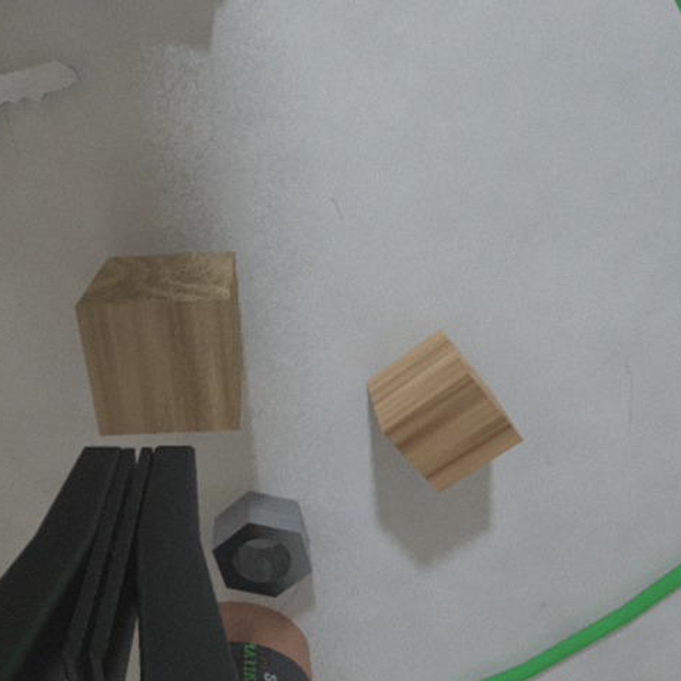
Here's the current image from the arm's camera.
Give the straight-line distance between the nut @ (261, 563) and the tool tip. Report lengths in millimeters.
101

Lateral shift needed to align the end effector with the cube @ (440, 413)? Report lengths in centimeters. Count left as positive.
-6.1

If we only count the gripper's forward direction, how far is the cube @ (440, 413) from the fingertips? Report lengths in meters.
0.041

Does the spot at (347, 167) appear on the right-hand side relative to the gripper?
yes

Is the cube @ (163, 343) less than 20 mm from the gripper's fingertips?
no

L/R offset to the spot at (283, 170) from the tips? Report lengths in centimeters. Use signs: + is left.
-2.5

